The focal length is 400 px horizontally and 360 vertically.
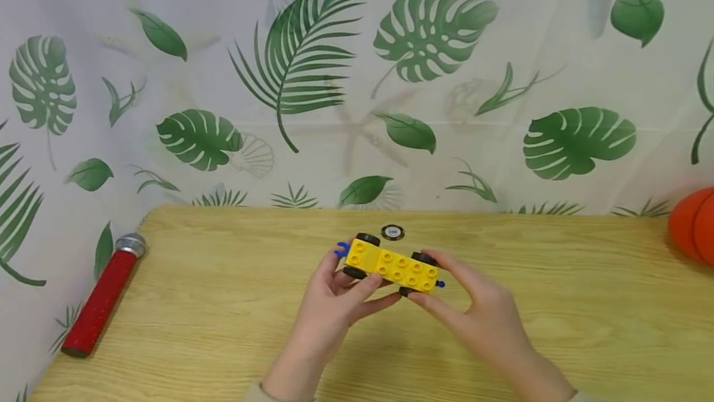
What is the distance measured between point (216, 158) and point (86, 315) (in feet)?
1.127

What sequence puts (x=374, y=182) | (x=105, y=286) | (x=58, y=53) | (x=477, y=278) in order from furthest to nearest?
(x=374, y=182) > (x=105, y=286) > (x=58, y=53) > (x=477, y=278)

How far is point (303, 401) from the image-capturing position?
1.284 ft

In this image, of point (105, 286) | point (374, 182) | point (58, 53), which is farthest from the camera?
point (374, 182)

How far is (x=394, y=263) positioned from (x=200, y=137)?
1.402 ft

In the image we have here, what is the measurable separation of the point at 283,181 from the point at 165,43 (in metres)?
0.322

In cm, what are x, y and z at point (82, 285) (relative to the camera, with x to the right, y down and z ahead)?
(-42.8, 14.7, 57.5)

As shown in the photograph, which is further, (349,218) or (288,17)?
(349,218)

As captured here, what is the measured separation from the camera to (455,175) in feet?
2.314

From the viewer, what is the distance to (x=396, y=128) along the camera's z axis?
2.092 feet

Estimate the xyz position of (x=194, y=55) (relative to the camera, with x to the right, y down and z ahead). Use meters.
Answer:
(-0.234, -0.233, 0.539)

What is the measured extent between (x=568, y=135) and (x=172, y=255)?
0.670 m

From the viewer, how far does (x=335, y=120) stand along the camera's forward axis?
0.633 m

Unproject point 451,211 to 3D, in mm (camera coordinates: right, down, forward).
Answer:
(165, 19, 748)

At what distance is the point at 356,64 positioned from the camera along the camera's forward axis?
0.560m

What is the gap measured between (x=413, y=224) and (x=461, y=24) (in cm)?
36.4

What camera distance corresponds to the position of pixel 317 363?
0.401 m

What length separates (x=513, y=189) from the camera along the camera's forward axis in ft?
2.352

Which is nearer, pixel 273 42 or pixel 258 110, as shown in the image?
pixel 273 42

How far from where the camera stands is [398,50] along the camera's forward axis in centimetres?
54.2

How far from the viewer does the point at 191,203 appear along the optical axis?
0.770 metres

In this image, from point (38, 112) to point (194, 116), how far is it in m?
0.225
